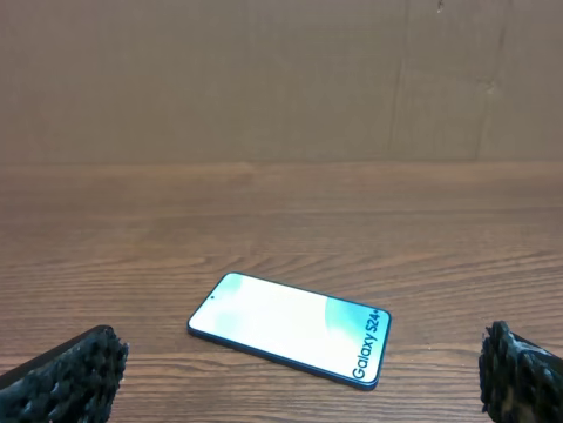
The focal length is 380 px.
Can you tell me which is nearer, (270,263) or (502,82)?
(270,263)

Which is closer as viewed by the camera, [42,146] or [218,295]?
[218,295]

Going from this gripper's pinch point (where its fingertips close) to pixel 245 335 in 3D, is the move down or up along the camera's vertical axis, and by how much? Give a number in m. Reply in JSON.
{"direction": "down", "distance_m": 0.064}

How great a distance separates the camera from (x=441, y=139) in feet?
1.975

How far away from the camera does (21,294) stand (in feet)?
1.205

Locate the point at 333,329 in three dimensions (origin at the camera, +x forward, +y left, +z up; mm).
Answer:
(303, -42, -94)

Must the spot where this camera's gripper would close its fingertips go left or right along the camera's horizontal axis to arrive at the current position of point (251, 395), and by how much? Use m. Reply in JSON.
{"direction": "left", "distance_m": 0.026}

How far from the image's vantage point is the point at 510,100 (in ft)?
1.867

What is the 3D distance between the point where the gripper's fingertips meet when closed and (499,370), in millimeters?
47

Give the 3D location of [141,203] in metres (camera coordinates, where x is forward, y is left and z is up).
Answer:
(0.514, 0.183, 0.010)

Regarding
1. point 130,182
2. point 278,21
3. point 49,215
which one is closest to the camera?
point 49,215

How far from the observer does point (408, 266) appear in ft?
1.254

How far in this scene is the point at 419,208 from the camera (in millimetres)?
481

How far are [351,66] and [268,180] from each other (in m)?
0.207

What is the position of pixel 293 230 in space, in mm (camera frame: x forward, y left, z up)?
(446, -15, -23)

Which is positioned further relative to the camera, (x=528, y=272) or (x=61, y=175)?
(x=61, y=175)

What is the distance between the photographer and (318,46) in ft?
1.775

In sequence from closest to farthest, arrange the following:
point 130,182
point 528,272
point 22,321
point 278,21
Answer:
point 22,321, point 528,272, point 278,21, point 130,182

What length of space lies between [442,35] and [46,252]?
0.576 meters

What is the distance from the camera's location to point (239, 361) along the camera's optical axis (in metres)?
0.292

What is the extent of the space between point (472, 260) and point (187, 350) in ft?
0.957

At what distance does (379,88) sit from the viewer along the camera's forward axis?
0.567m

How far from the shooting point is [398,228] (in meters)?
0.441

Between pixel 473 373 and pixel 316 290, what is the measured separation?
14.6 cm

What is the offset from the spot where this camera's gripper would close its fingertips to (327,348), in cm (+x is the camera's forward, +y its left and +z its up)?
(19.3, -3.0, -7.0)

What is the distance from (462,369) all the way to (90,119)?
59.6 cm

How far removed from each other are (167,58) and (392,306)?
1.498 feet
